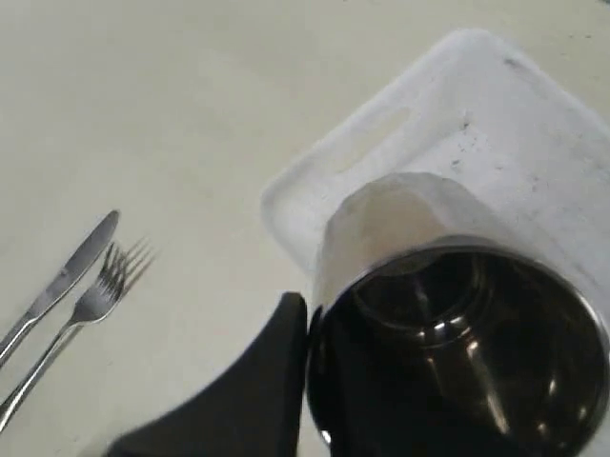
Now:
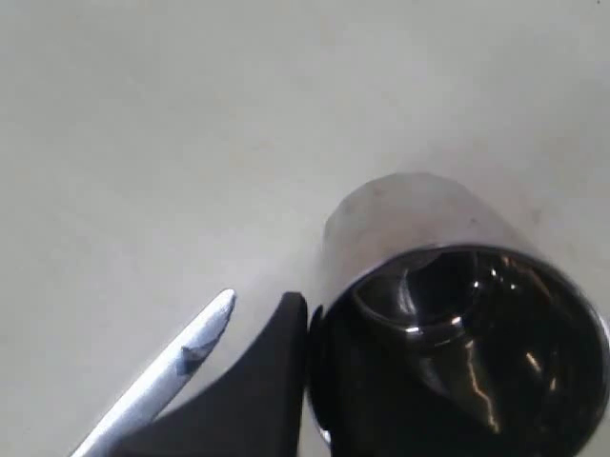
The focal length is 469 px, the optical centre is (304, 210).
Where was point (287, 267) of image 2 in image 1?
[142, 196]
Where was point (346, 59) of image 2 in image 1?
[181, 65]
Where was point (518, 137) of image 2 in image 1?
[282, 98]
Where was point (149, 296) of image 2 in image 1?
[68, 219]
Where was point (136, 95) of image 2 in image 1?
[67, 106]
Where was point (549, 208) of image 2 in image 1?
[298, 142]
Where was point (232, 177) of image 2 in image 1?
[114, 146]
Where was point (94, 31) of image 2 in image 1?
[48, 73]
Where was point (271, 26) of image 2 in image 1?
[139, 52]
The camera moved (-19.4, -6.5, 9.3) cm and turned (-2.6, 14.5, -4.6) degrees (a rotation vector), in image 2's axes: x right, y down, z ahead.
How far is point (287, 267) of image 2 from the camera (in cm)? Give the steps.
Match in image 1: (142, 196)
Lens distortion: small
Corrected for the turn = (142, 196) rotated by (2.6, -14.5, 4.6) degrees = (-5, 151)
Disparity in x = -5 - 287 = -292 px
Pixels from centre = -5 - 304 = -309 px
Depth = (focal length * move right - pixels from centre * move ahead) / disparity = (469 * (-19.4) - (-309) * 9.3) / (-292) = (-9098.6 - (-2873.7)) / (-292) = -6224.9 / (-292) = 21.3 cm
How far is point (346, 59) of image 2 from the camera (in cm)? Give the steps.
Match in image 1: (181, 65)
Lens distortion: small
Corrected for the turn = (181, 65) rotated by (2.6, -14.5, 4.6) degrees = (54, 9)
Disparity in x = 54 - 346 = -292 px
Pixels from centre = 54 - 304 = -250 px
Depth = (focal length * move right - pixels from centre * move ahead) / disparity = (469 * (-19.4) - (-250) * 9.3) / (-292) = (-9098.6 - (-2325)) / (-292) = -6773.6 / (-292) = 23.2 cm
